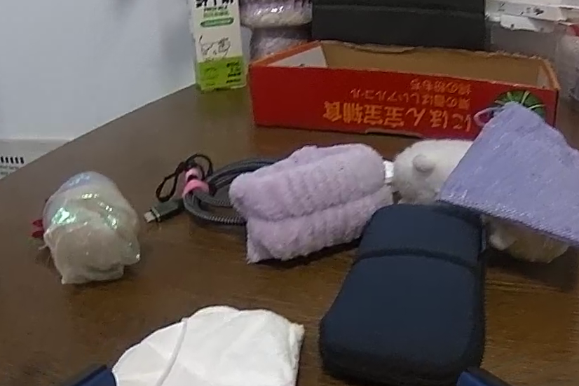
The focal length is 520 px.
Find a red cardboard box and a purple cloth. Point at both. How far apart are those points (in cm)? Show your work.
Red cardboard box: at (323, 85), depth ≈ 51.6 cm
Purple cloth: at (312, 202), depth ≈ 28.9 cm
Offset across the image ≈ 14.3 cm
Depth offset = 51.6 - 28.9 = 22.7 cm
Straight-line distance = sqrt(offset across the image^2 + depth offset^2) = sqrt(14.3^2 + 22.7^2) = 26.8 cm
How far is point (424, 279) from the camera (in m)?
0.238
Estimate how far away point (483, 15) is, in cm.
62.0
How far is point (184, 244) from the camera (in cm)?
33.8
